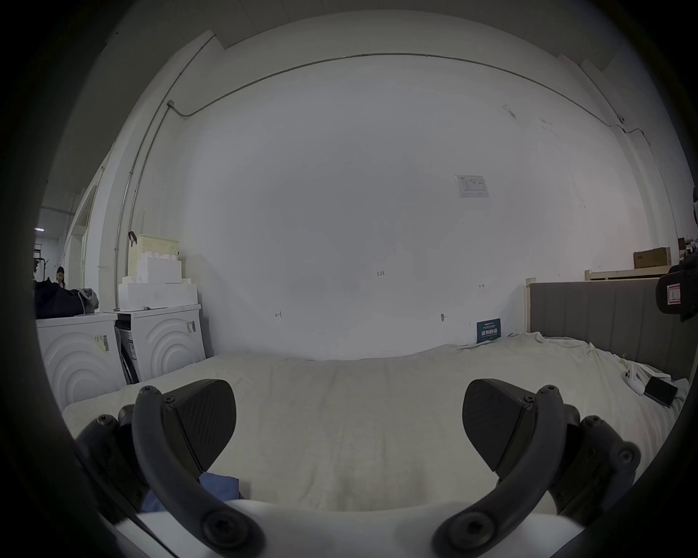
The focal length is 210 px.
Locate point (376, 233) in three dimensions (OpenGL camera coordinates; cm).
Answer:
(15.8, 26.7, -117.2)

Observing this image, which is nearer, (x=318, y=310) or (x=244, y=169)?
(x=318, y=310)

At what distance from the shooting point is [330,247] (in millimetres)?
1204

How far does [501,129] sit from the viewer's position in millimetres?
1057

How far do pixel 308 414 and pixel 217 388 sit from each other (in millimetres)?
605

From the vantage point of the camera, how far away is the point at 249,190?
1.30 m

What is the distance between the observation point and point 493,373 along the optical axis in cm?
61.1

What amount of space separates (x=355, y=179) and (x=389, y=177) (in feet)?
0.71

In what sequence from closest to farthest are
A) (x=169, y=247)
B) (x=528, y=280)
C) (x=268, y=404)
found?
(x=268, y=404), (x=528, y=280), (x=169, y=247)

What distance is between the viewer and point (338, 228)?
120.3cm

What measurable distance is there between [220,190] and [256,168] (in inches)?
13.85

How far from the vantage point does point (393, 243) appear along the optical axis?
1.16 meters

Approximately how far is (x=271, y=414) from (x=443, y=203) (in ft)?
4.43

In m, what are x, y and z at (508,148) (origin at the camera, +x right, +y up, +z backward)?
(1.221, 1.015, -1.054)

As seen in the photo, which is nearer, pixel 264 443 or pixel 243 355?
pixel 264 443

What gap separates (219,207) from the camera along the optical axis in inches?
52.53

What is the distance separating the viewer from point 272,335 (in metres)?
1.23

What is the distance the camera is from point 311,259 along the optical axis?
1218 millimetres

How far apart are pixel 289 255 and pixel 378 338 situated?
733 mm

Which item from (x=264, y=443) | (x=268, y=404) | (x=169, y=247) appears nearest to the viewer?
(x=264, y=443)

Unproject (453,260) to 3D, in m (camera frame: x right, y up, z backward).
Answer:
(0.609, 0.114, -1.110)

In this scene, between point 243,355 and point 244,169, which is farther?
point 244,169

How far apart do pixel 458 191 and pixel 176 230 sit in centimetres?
227.6
